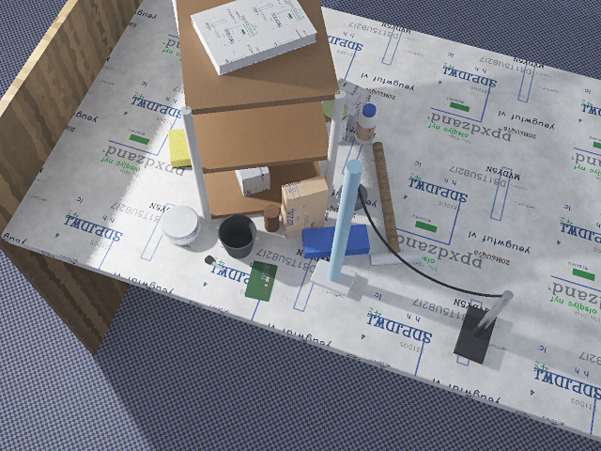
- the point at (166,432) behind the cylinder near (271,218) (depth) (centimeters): 71
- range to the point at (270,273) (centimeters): 145
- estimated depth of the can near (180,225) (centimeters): 146
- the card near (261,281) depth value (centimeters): 144
